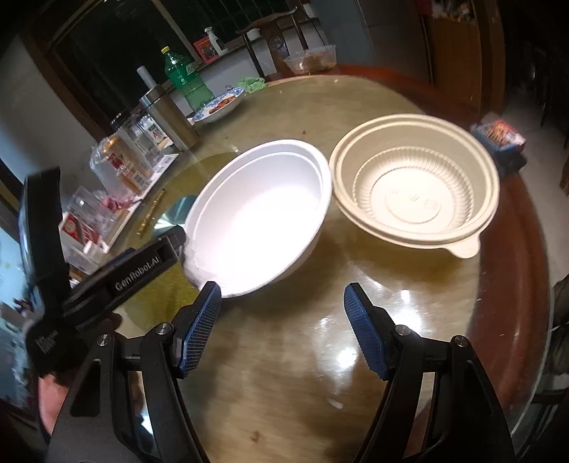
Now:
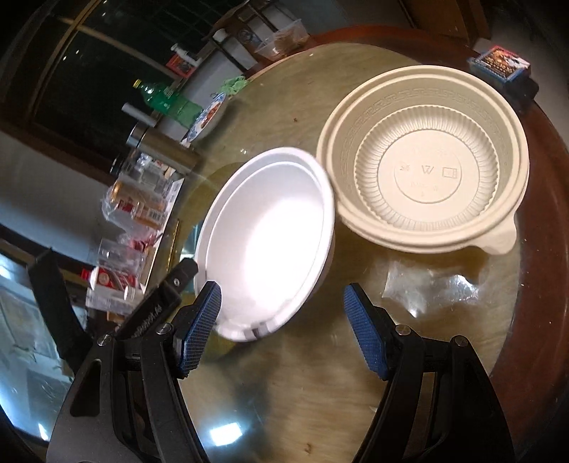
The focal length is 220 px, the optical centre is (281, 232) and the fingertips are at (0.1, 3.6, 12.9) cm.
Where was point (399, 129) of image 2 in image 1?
[397, 162]
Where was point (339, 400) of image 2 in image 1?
[295, 388]
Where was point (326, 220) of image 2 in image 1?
[318, 215]
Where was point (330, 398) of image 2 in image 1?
[286, 386]
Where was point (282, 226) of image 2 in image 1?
[276, 214]
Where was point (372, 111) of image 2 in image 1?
[380, 141]
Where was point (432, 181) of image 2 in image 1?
[415, 207]
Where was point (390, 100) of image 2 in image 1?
[397, 137]
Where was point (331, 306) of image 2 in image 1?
[298, 298]
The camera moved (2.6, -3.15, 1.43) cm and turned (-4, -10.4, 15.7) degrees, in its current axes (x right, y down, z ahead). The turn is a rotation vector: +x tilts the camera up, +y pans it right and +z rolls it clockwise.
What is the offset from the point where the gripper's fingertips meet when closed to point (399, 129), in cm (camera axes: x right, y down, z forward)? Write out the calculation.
In image 1: (397, 162)
Lens distortion: noticeable, but triangulation still works here
Corrected for the turn = (397, 162) rotated by (4, 10.4, -15.7) degrees = (428, 96)
Parallax in y = 96 − 129 = -33 px
Pixels from centre = 96 − 232 = -136 px
Depth = (focal length × move down − pixels from centre × move ahead) / parallax = (220 × (-3.15) − (-136) × 1.43) / (-33) = (-693 − (-194.48)) / (-33) = -498.52 / (-33) = 15.1 cm
Right of the camera ≈ 9.9 cm
Down from the camera ≈ -8.8 cm
Offset = (right, down, depth) − fingertips = (9.9, -8.8, 15.1) − (0.1, 3.6, 12.9) = (9.8, -12.4, 2.2) cm
Between the fingers? no
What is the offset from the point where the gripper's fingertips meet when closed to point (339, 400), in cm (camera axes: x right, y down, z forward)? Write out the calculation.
In image 1: (295, 388)
Lens distortion: too large to triangulate
Depth by eye ≈ 14.8 cm
Right of the camera ≈ 5.1 cm
Down from the camera ≈ 14.8 cm
Offset = (right, down, depth) − fingertips = (5.1, 14.8, 14.8) − (0.1, 3.6, 12.9) = (5.0, 11.2, 1.9) cm
Between the fingers? no
